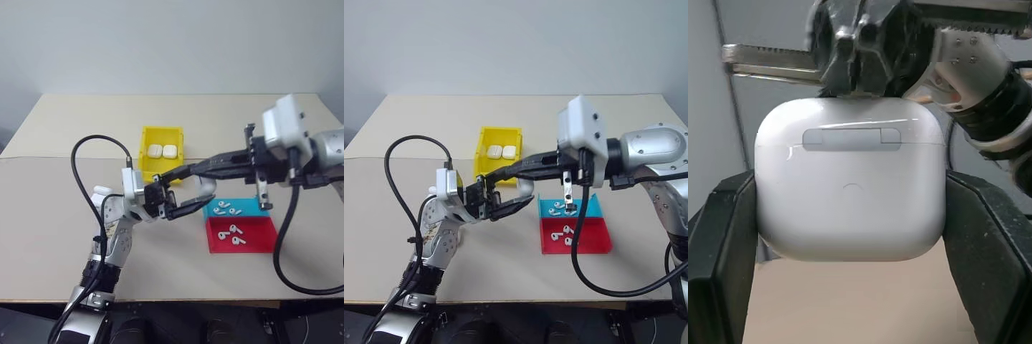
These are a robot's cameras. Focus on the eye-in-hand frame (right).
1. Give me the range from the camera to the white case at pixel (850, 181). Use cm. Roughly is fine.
Estimated at 9 cm.
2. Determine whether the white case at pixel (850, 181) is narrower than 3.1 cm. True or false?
false
